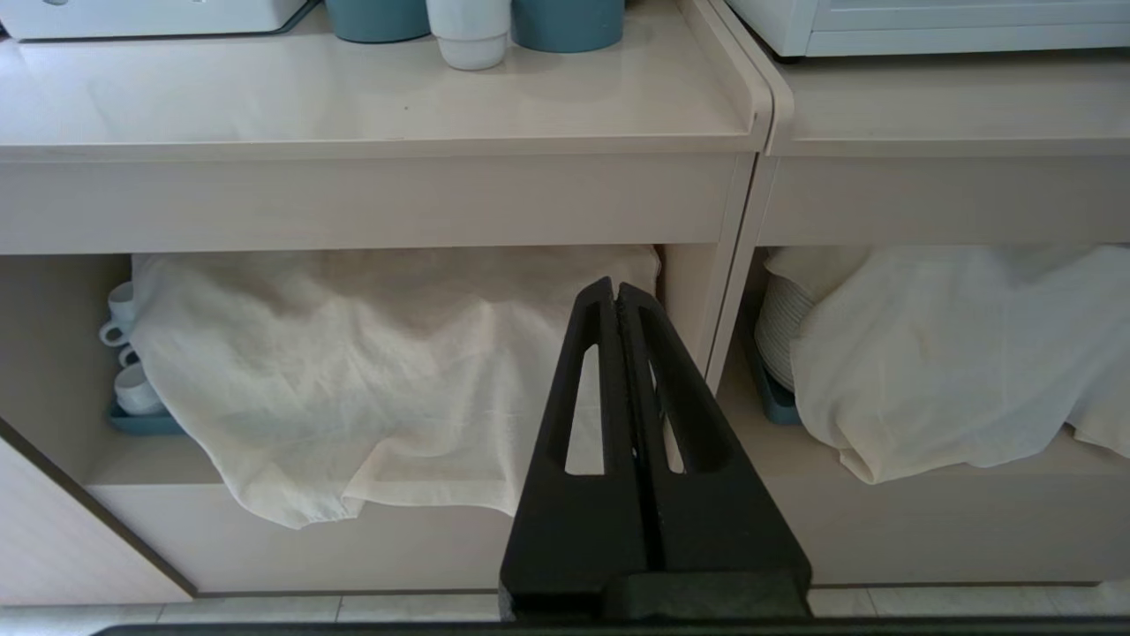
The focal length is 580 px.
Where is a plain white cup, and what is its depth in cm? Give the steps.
Position in the image: (139, 400)
Endpoints: (122, 370), (146, 414)
Size in the image = sqrt((146 - 122)^2 + (414 - 370)^2) = 50 px
Actual size: about 7.0 cm
Distance = focal length * actual size / size in the image = 580 * 7.0 / 50 = 81.2 cm
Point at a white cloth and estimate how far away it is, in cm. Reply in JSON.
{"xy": [350, 367], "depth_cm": 74.1}
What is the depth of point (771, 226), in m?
0.50
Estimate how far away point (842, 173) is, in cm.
45.5
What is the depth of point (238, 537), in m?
0.88
